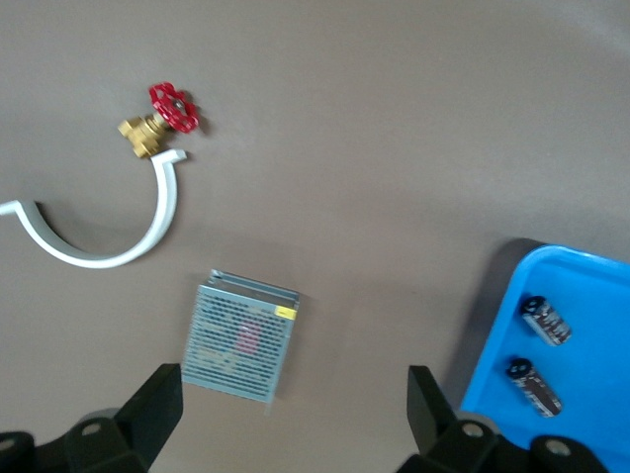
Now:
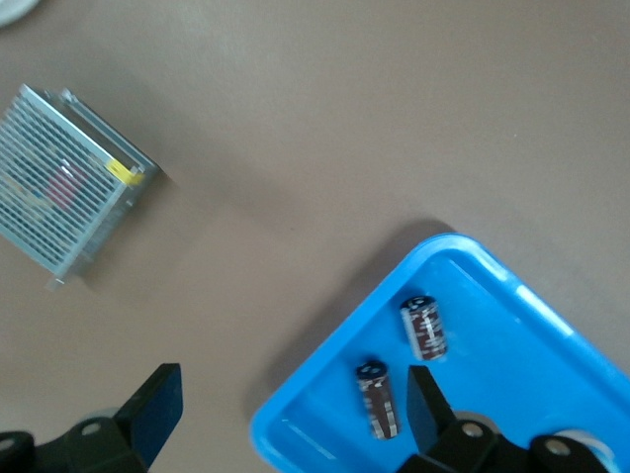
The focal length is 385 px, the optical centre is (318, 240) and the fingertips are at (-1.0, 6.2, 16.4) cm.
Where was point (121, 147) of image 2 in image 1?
[270, 292]
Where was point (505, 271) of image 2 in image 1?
[588, 255]
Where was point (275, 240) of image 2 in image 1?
[404, 306]
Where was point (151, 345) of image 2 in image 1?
[345, 420]
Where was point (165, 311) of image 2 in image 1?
[345, 391]
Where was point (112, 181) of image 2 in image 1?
[283, 321]
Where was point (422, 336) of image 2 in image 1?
[549, 328]
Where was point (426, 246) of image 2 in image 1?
[524, 264]
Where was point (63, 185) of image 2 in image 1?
[247, 338]
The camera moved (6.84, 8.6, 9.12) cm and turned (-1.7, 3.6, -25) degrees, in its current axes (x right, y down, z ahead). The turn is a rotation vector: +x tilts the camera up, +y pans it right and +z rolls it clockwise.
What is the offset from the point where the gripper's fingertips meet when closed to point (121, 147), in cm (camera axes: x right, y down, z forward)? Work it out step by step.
Same point in image 1: (270, 292)
Lens distortion: small
Without the rotation = (270, 292) rotated by (1.7, -3.6, 25) degrees = (231, 251)
Disparity in x = 231 - 121 = 110 px
Pixels from centre = 231 - 318 = -87 px
Depth = (focal length * move right - pixels from centre * move ahead) / disparity = (385 * 6.84 - (-87) * 9.12) / 110 = (2633.4 - (-793.44)) / 110 = 3426.84 / 110 = 31.2 cm
Right of the camera: about -16.2 cm
Down from the camera: about -7.6 cm
From the fingertips = (right, down, depth) - fingertips = (-16.2, -7.6, 31.2) - (-1.0, 6.2, 16.4) = (-15.2, -13.8, 14.8) cm
Would closing now pinch that exact spot? no
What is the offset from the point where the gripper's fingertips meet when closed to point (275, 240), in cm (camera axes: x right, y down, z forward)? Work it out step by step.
Same point in image 1: (404, 306)
Lens distortion: small
Without the rotation = (404, 306) rotated by (1.7, -3.6, 25) degrees = (346, 319)
Disparity in y = 319 - 240 = 79 px
Pixels from centre = 319 - 240 = 79 px
Depth = (focal length * move down - pixels from centre * move ahead) / disparity = (385 * 8.6 - 79 * 9.12) / 79 = (3311 - 720.48) / 79 = 2590.52 / 79 = 32.8 cm
Right of the camera = (x - centre x) * depth / focal length = (275 - 318) * 32.8 / 385 = -3.7 cm
Down from the camera = (y - centre y) * depth / focal length = (240 - 240) * 32.8 / 385 = 0.0 cm
From the fingertips = (right, down, depth) - fingertips = (-3.7, 0.0, 32.8) - (-1.0, 6.2, 16.4) = (-2.7, -6.2, 16.4) cm
Would closing now pinch that exact spot? no
